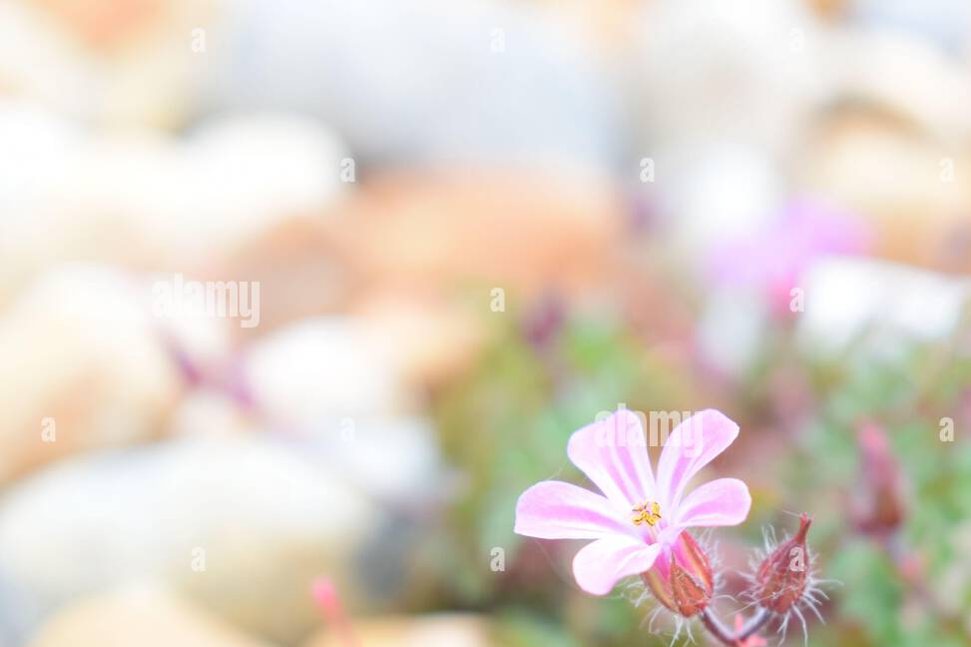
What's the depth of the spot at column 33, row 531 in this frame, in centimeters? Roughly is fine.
22 cm
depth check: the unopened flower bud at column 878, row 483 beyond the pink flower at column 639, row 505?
yes
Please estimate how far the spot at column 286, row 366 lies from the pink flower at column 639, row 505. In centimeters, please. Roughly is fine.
15 cm
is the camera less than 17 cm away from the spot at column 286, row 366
no
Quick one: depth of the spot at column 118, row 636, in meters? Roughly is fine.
0.19 m
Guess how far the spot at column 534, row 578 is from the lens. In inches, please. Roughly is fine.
8 in
